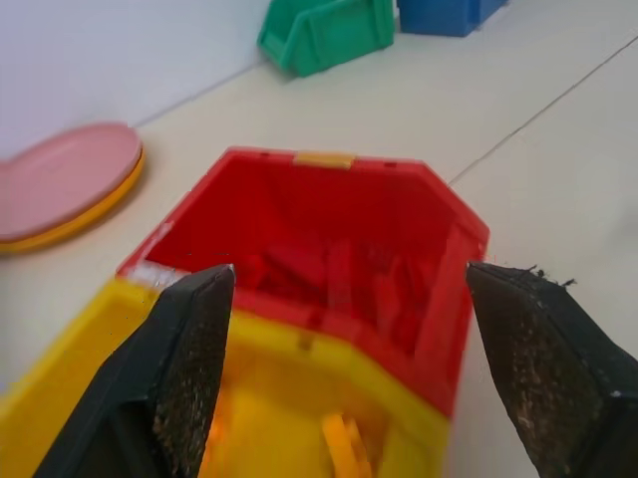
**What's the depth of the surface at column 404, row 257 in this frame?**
0.269 m.

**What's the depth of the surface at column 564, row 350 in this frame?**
0.063 m.

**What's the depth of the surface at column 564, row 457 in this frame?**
0.064 m.

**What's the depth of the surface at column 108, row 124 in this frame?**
0.541 m.

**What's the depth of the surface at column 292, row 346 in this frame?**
0.165 m.

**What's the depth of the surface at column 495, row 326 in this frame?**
0.086 m.

